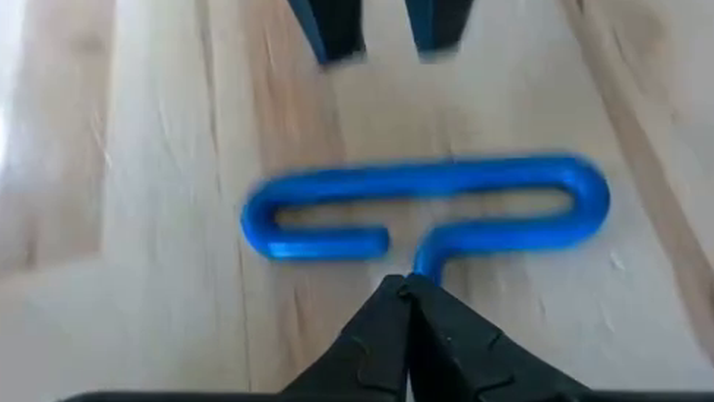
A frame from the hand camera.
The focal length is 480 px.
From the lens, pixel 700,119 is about 135 millimetres away.
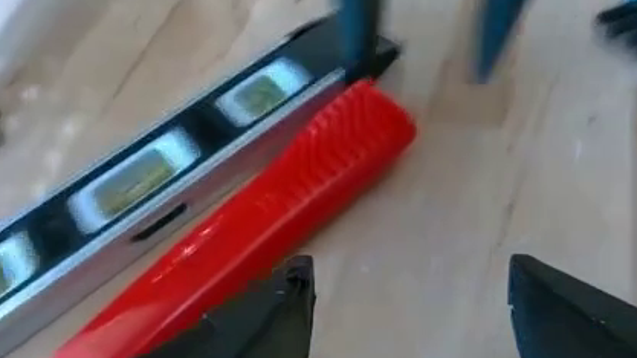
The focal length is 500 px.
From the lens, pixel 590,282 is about 139 millimetres away.
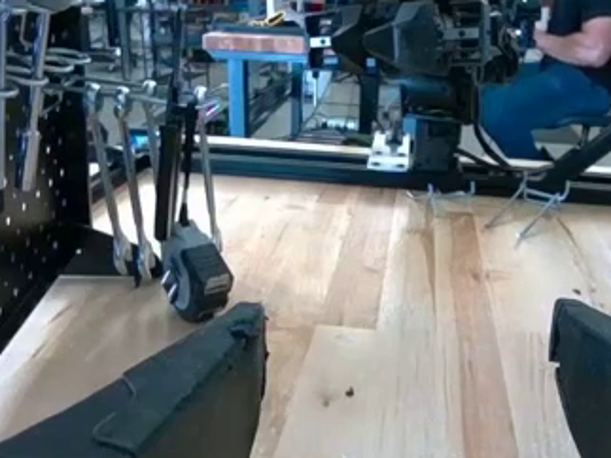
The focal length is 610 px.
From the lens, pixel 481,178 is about 719 millimetres away.
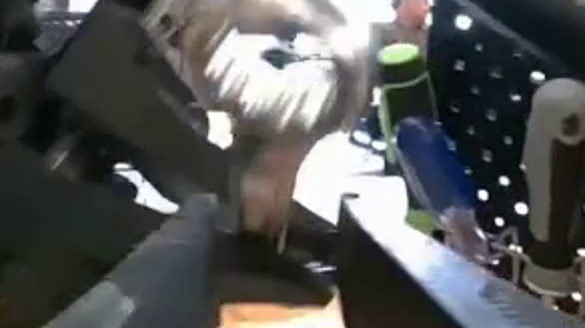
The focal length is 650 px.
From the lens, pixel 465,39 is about 401 millimetres away.
